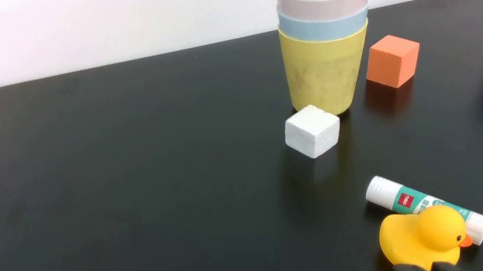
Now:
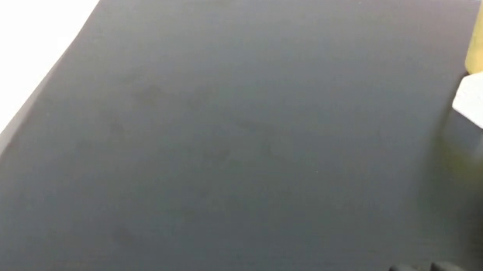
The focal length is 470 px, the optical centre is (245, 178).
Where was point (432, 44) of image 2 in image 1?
[262, 84]
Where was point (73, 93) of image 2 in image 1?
out of view
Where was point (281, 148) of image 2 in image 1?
[148, 231]
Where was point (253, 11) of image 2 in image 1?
[97, 88]
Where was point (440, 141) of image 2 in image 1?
[281, 182]
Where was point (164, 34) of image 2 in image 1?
[15, 138]
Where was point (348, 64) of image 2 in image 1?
[194, 125]
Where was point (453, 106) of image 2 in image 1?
[287, 144]
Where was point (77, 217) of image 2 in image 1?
out of view
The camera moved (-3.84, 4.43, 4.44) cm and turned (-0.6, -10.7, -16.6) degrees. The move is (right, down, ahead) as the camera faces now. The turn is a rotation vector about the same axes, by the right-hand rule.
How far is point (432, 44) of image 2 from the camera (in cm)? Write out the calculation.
In image 1: (262, 84)
Lens distortion: small
Corrected for the turn = (262, 84) rotated by (0.6, 10.7, 16.6) degrees = (379, 98)
Shift in y = 98 - 44 = 54 px
Pixels from centre = 98 - 178 = -80 px
Depth = (focal length * move down - pixels from centre * move ahead) / shift = (470 * 4.43 - (-80) * 4.44) / 54 = (2082.1 - (-355.2)) / 54 = 2437.3 / 54 = 45.1 cm
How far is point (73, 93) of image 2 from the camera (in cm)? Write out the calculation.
In image 1: out of view, so can't triangulate
Estimated depth ~ 36.4 cm
